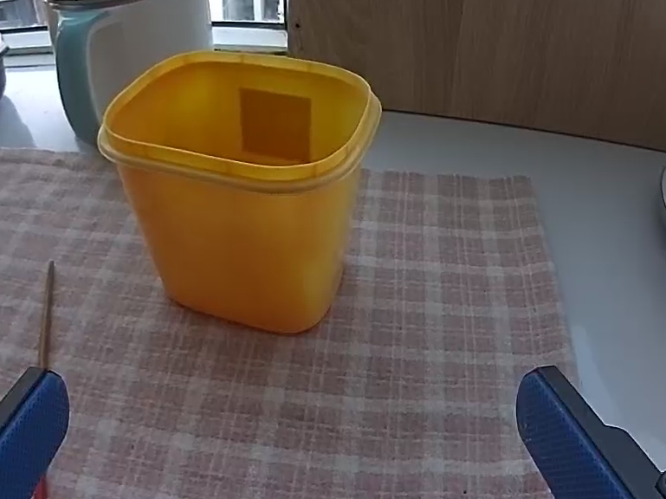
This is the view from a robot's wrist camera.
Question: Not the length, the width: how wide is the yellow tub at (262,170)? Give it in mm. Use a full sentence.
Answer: Width-wise, the yellow tub at (262,170) comes in at 137 mm.

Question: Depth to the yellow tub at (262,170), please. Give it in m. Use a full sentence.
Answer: The camera sees the yellow tub at (262,170) at a depth of 0.239 m.

